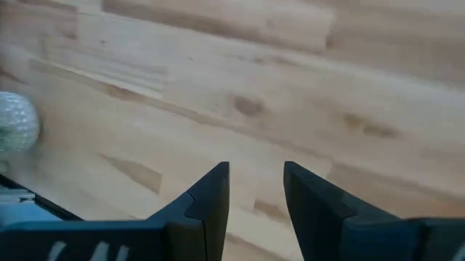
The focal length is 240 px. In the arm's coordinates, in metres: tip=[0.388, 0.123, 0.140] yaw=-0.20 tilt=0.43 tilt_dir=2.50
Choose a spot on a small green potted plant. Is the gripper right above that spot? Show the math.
Small green potted plant: pixel (14, 123)
Going straight down, the gripper lands at: (302, 126)
Error right in the picture ~ -0.383 m
Error up in the picture ~ -0.009 m
Picture right, in the arm's axes = (cos(yaw), sin(yaw)) = (cos(-0.20), sin(-0.20)) = (0.980, -0.199)
Picture up, in the arm's axes = (-sin(yaw), cos(yaw)) = (0.199, 0.980)
Move = error right * picture right + error up * picture up = -0.383 * (0.980, -0.199) + (-0.009) * (0.199, 0.980) = (-0.377, 0.067) m
New position = tip + move = (0.388, 0.123) + (-0.377, 0.067) = (0.011, 0.190) m
Distance to move = sqrt((-0.377)**2 + 0.067**2) = 0.383 m
Lined up (within 0.02 m)? 0.383 >= 0.02, so no
